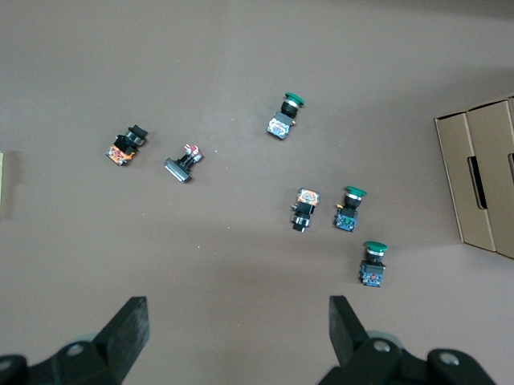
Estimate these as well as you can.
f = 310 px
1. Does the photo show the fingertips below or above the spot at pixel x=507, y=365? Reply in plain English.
The fingertips appear above the spot at pixel x=507, y=365 in the photo.
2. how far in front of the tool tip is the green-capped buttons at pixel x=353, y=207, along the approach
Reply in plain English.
About 405 mm, forward only.
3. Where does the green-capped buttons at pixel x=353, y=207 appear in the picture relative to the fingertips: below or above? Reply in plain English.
The green-capped buttons at pixel x=353, y=207 appears above the fingertips in the picture.
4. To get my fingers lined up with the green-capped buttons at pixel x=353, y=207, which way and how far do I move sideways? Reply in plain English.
For the green-capped buttons at pixel x=353, y=207: 188 mm to the right.
